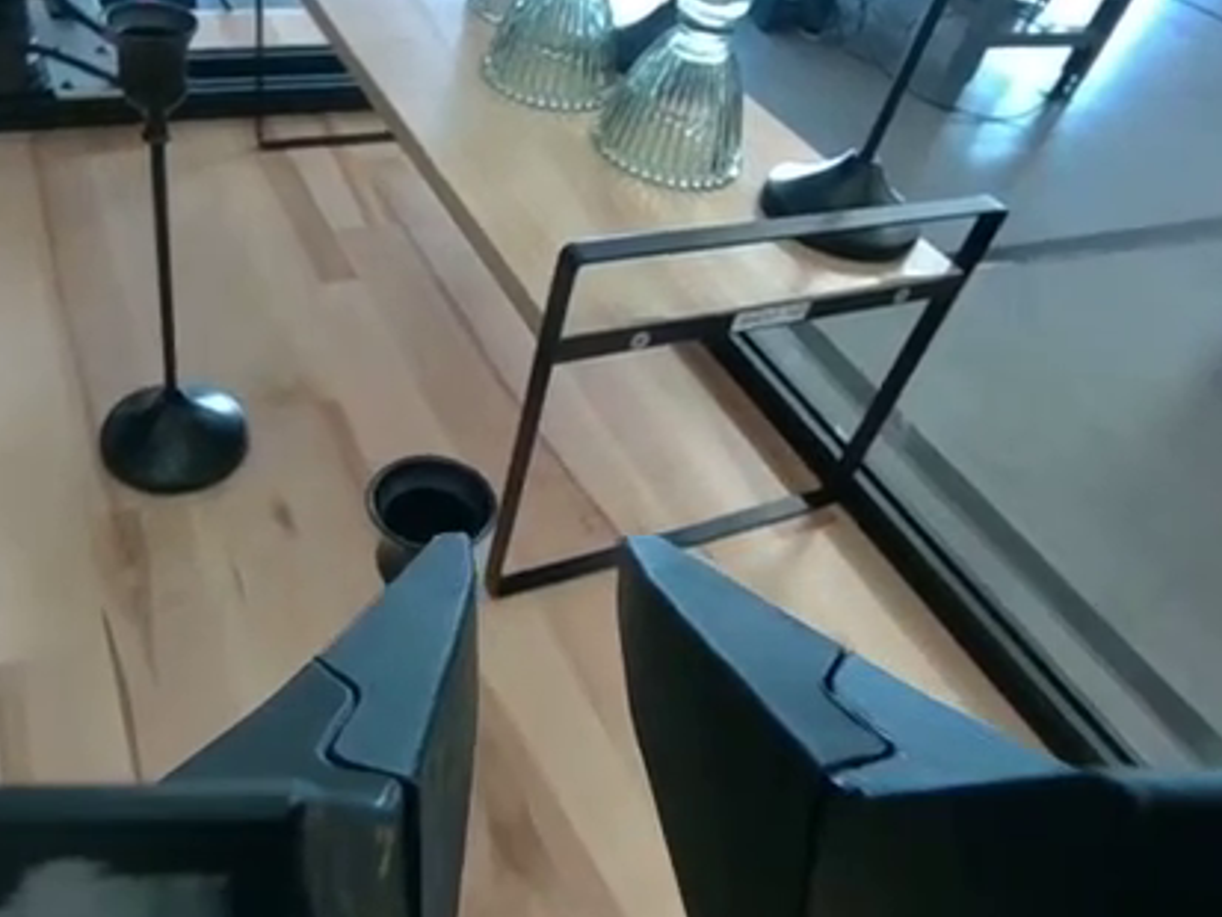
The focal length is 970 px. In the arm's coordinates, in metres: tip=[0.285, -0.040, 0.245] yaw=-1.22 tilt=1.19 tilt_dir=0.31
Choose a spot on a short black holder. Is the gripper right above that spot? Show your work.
Short black holder: at (173, 439)
Where the gripper would land: below the image
Gap right in the image ≈ -0.128 m
Gap up in the image ≈ 0.256 m
Image right, in the arm's axes = (cos(yaw), sin(yaw)) = (cos(-1.22), sin(-1.22)) = (0.344, -0.939)
Image up, in the arm's axes = (-sin(yaw), cos(yaw)) = (0.939, 0.344)
Move = gap right · image right + gap up · image up = -0.128 · (0.344, -0.939) + 0.256 · (0.939, 0.344) = (0.196, 0.208) m
Goal = tip + move = (0.285, -0.040) + (0.196, 0.208) = (0.481, 0.168) m
Length of the move = √(0.196² + 0.208²) = 0.286 m
Lined up (within 0.02 m)? 0.286 ≥ 0.02, so no
